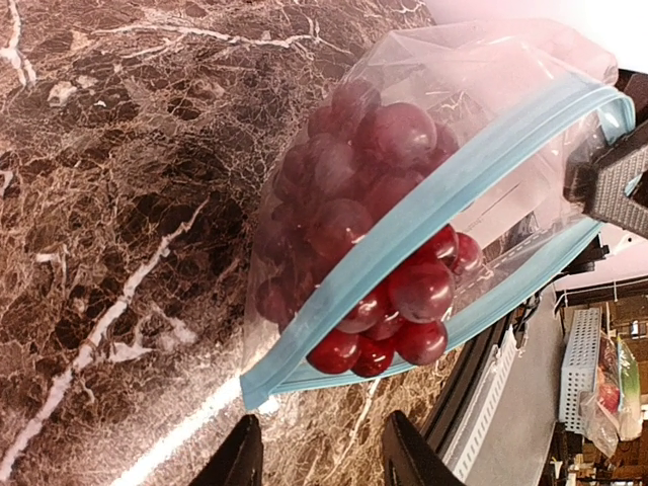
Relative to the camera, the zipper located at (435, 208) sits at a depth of 0.07 m.
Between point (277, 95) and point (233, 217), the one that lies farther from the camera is point (277, 95).
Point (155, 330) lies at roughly 0.15 m from the camera.
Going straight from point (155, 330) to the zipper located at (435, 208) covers 0.13 m.
